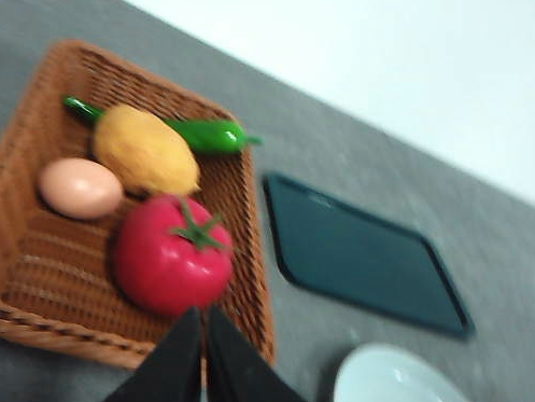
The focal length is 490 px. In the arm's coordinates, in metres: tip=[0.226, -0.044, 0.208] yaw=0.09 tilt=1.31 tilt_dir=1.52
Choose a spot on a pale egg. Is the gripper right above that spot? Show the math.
Pale egg: pixel (80, 188)
Where the gripper would land: below the picture
Gap right in the picture ≈ -0.031 m
Gap up in the picture ≈ 0.195 m
Picture right, in the arm's axes = (cos(yaw), sin(yaw)) = (cos(0.09), sin(0.09)) = (0.996, 0.090)
Picture up, in the arm's axes = (-sin(yaw), cos(yaw)) = (-0.090, 0.996)
Move = gap right × picture right + gap up × picture up = -0.031 × (0.996, 0.090) + 0.195 × (-0.090, 0.996) = (-0.048, 0.191) m
New position = tip + move = (0.226, -0.044) + (-0.048, 0.191) = (0.178, 0.147) m
Distance to move = √((-0.048)² + 0.191²) = 0.197 m
Lined up (within 0.02 m)? 0.197 ≥ 0.02, so no
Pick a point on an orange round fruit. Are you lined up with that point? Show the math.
Orange round fruit: pixel (144, 149)
Where the gripper would land: below the picture
Gap right in the picture ≈ 0.005 m
Gap up in the picture ≈ 0.242 m
Picture right, in the arm's axes = (cos(yaw), sin(yaw)) = (cos(0.09), sin(0.09)) = (0.996, 0.090)
Picture up, in the arm's axes = (-sin(yaw), cos(yaw)) = (-0.090, 0.996)
Move = gap right × picture right + gap up × picture up = 0.005 × (0.996, 0.090) + 0.242 × (-0.090, 0.996) = (-0.017, 0.241) m
New position = tip + move = (0.226, -0.044) + (-0.017, 0.241) = (0.209, 0.197) m
Distance to move = √((-0.017)² + 0.241²) = 0.242 m
Lined up (within 0.02 m)? 0.242 ≥ 0.02, so no
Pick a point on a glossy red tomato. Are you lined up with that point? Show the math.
Glossy red tomato: pixel (171, 257)
Where the gripper would land: below the picture
Gap right in the picture ≈ 0.032 m
Gap up in the picture ≈ 0.137 m
Picture right, in the arm's axes = (cos(yaw), sin(yaw)) = (cos(0.09), sin(0.09)) = (0.996, 0.090)
Picture up, in the arm's axes = (-sin(yaw), cos(yaw)) = (-0.090, 0.996)
Move = gap right × picture right + gap up × picture up = 0.032 × (0.996, 0.090) + 0.137 × (-0.090, 0.996) = (0.020, 0.139) m
New position = tip + move = (0.226, -0.044) + (0.020, 0.139) = (0.246, 0.095) m
Distance to move = √(0.020² + 0.139²) = 0.140 m
Lined up (within 0.02 m)? 0.140 ≥ 0.02, so no
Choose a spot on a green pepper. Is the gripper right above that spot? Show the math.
Green pepper: pixel (207, 134)
Where the gripper would land: below the picture
Gap right in the picture ≈ 0.057 m
Gap up in the picture ≈ 0.302 m
Picture right, in the arm's axes = (cos(yaw), sin(yaw)) = (cos(0.09), sin(0.09)) = (0.996, 0.090)
Picture up, in the arm's axes = (-sin(yaw), cos(yaw)) = (-0.090, 0.996)
Move = gap right × picture right + gap up × picture up = 0.057 × (0.996, 0.090) + 0.302 × (-0.090, 0.996) = (0.030, 0.306) m
New position = tip + move = (0.226, -0.044) + (0.030, 0.306) = (0.256, 0.262) m
Distance to move = √(0.030² + 0.306²) = 0.307 m
Lined up (within 0.02 m)? 0.307 ≥ 0.02, so no
